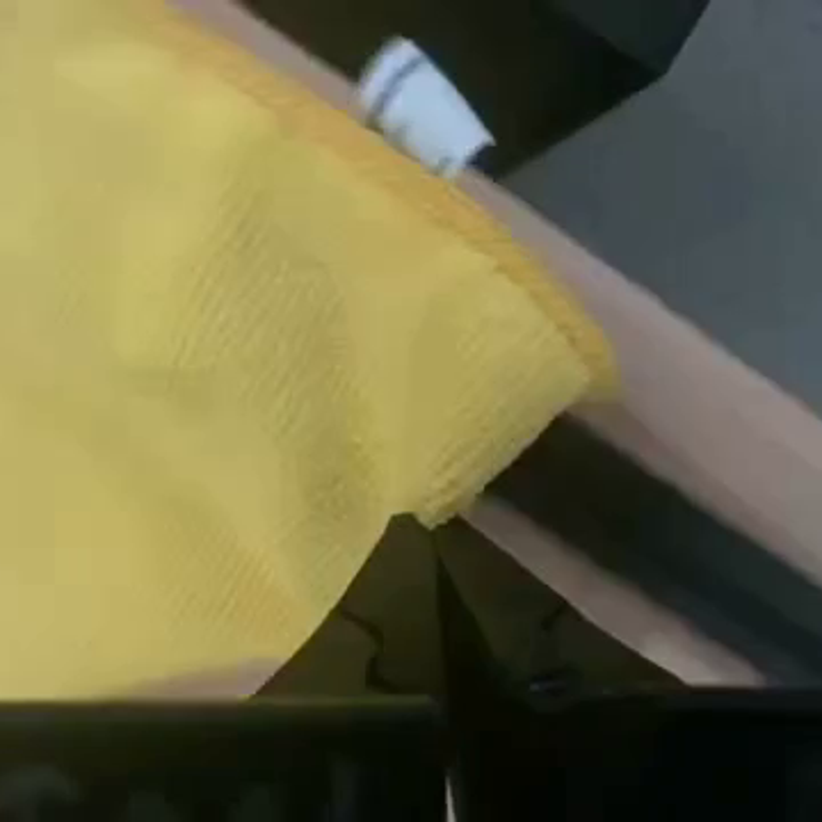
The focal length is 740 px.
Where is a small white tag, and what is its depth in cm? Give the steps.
Location: (421, 113)
Edge pixels: (391, 141), (449, 83)
Apparent size = sqrt((449 - 391)^2 + (141 - 83)^2) = 82 px
Actual size: about 1.4 cm
Distance from the camera = focal length * actual size / apparent size = 740 * 1.4 / 82 = 12.6 cm
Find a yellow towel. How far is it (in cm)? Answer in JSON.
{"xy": [76, 332], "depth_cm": 12.8}
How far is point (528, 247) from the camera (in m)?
0.128
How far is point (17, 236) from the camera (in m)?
0.126
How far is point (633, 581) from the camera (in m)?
0.140
